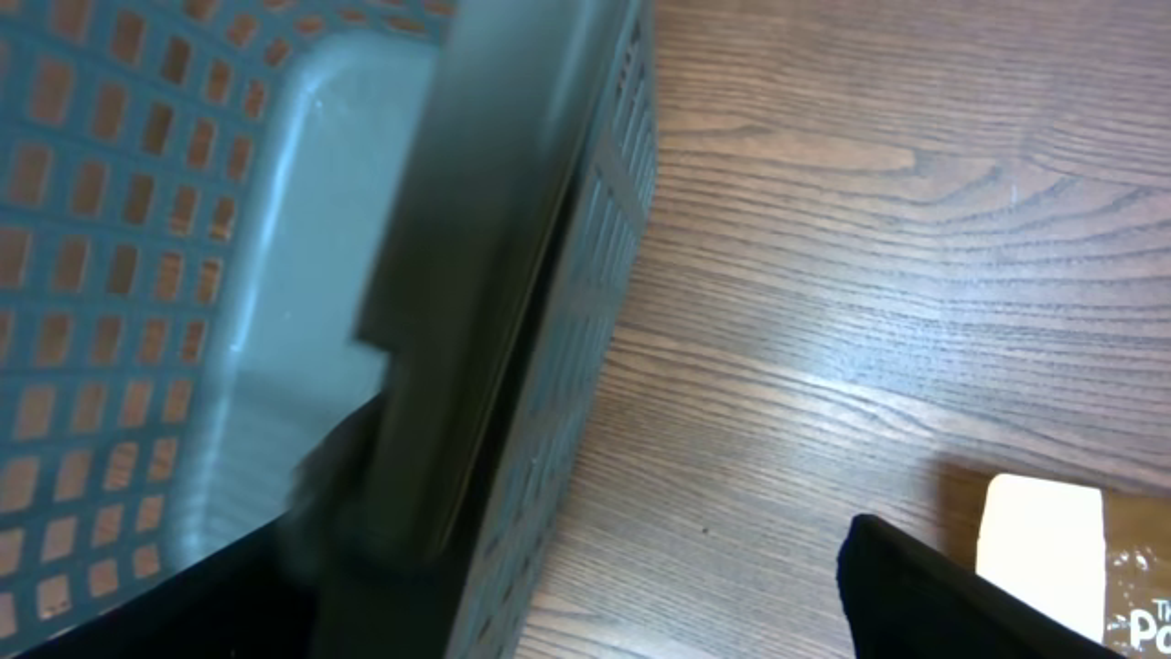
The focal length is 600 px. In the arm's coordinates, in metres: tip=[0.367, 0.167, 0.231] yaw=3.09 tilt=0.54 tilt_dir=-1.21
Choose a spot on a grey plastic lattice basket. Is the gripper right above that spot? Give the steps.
Grey plastic lattice basket: pixel (209, 118)
Going straight down, the gripper lands at: (686, 406)
Gap right in the picture ≈ -0.244 m
Gap up in the picture ≈ 0.151 m
Picture right, in the arm's axes = (cos(yaw), sin(yaw)) = (cos(3.09), sin(3.09)) = (-0.999, 0.052)
Picture up, in the arm's axes = (-sin(yaw), cos(yaw)) = (-0.052, -0.999)
Move = gap right · picture right + gap up · picture up = -0.244 · (-0.999, 0.052) + 0.151 · (-0.052, -0.999) = (0.236, -0.164) m
Target = tip + move = (0.367, 0.167) + (0.236, -0.164) = (0.603, 0.003) m
Length of the move = √(0.236² + (-0.164)²) = 0.287 m
Lined up (within 0.02 m)? 0.287 ≥ 0.02, so no
